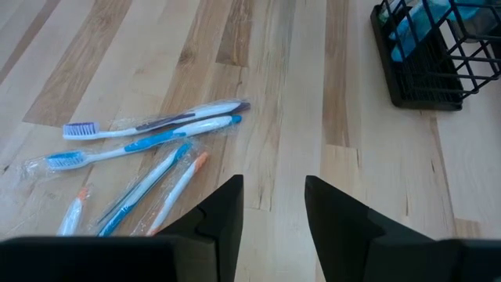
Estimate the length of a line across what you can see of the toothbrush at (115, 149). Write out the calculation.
Physical span ≈ 18.4 cm
Endpoints: (48, 165), (240, 121)
Apparent span = sqrt((240 - 48)^2 + (165 - 121)^2) = 197 px
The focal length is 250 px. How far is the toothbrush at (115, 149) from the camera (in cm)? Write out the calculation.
Distance from the camera = focal length * physical span / apparent span = 250 * 18.4 / 197 = 23.4 cm
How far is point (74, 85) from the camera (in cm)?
28.0
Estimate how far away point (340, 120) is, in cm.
28.1
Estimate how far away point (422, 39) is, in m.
0.255
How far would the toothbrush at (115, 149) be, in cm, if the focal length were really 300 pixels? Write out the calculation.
Distance from the camera = focal length * physical span / apparent span = 300 * 18.4 / 197 = 28.0 cm
